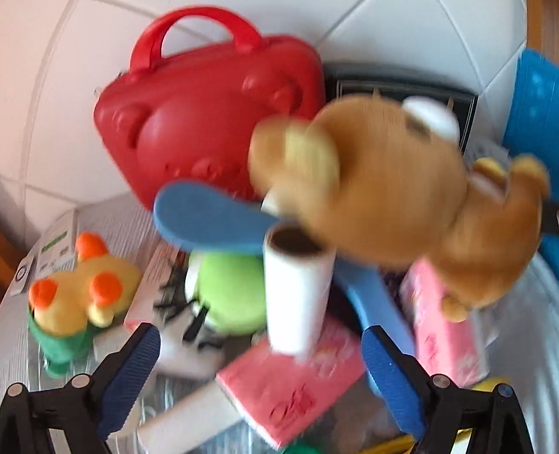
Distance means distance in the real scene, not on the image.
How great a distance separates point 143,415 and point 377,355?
9.66 inches

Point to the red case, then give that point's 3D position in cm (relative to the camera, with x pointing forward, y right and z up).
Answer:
[200,122], at (26.9, -8.6, 11.9)

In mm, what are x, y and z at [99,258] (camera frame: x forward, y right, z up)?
(260, -217, -33)

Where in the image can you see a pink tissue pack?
(293, 391)

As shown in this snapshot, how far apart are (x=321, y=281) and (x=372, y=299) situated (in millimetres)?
75

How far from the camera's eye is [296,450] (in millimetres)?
147

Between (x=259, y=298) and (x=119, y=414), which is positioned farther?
(x=259, y=298)

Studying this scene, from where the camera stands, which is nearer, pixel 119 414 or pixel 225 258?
pixel 119 414

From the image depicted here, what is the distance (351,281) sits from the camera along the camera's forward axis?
207mm

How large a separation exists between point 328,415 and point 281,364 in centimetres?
8.5

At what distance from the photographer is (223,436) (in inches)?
7.49

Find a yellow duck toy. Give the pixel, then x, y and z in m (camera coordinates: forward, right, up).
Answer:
(82, 289), at (0.234, -0.226, -0.067)

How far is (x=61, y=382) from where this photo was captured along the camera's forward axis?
0.217 metres

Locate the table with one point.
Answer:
(549, 396)

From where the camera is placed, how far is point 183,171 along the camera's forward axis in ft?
1.011

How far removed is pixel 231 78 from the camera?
9.60 inches

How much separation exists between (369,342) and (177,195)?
16.1cm

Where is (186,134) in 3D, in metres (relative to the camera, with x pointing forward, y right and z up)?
(0.275, -0.105, 0.108)

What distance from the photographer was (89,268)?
0.815ft

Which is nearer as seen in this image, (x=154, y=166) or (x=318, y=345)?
(x=318, y=345)

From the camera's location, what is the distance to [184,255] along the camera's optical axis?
310 millimetres

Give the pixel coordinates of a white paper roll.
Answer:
(296,289)
